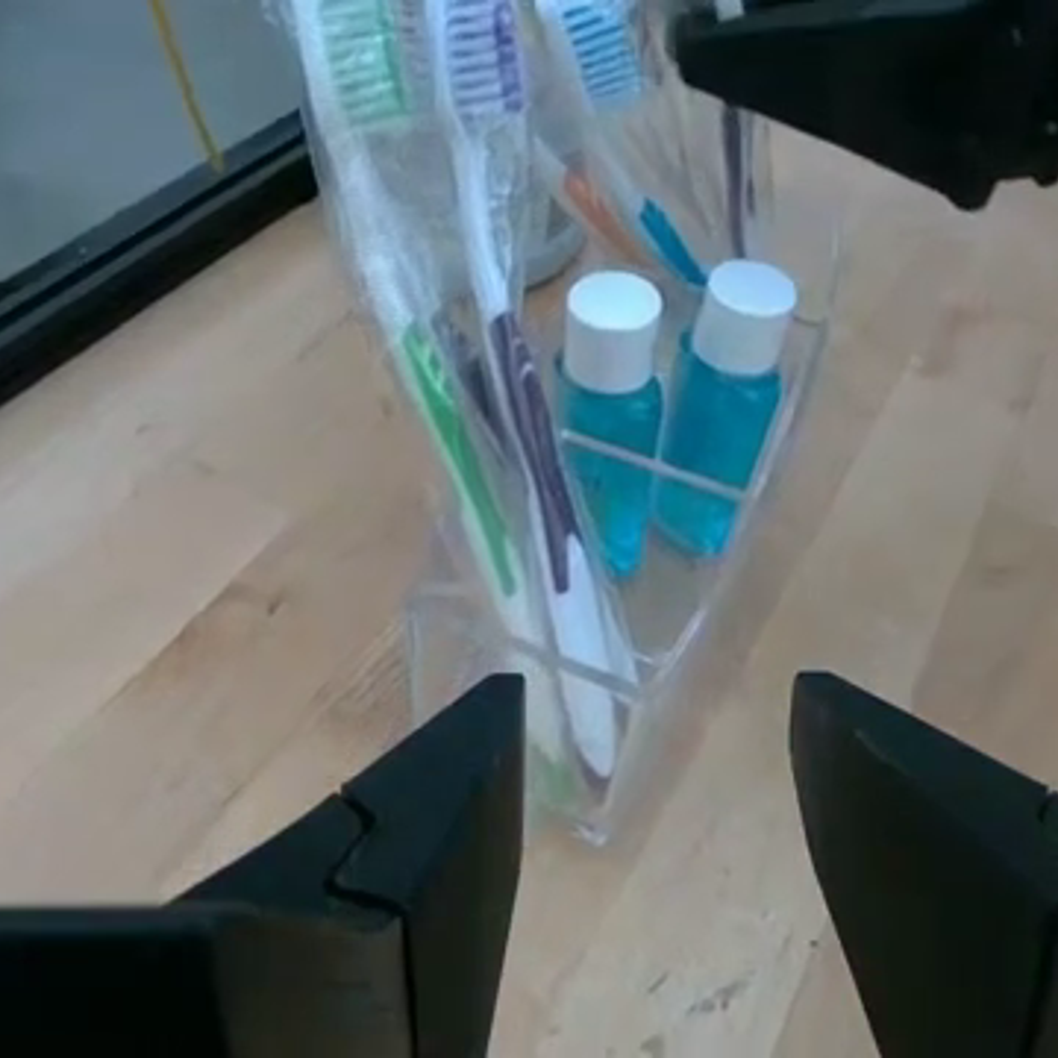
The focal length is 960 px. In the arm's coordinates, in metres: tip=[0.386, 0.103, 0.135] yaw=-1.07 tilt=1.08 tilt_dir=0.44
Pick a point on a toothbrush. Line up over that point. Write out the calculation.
Toothbrush: at (477, 63)
Where the gripper would land: (550, 1034)
Error right in the image ≈ -0.028 m
Error up in the image ≈ 0.120 m
Image right, in the arm's axes = (cos(yaw), sin(yaw)) = (cos(-1.07), sin(-1.07)) = (0.480, -0.877)
Image up, in the arm's axes = (-sin(yaw), cos(yaw)) = (0.877, 0.480)
Move = error right × image right + error up × image up = -0.028 × (0.480, -0.877) + 0.120 × (0.877, 0.480) = (0.092, 0.082) m
Target = tip + move = (0.386, 0.103) + (0.092, 0.082) = (0.478, 0.185) m
Distance to move = √(0.092² + 0.082²) = 0.123 m
Lined up before the move (within 0.02 m)? 0.123 ≥ 0.02, so no
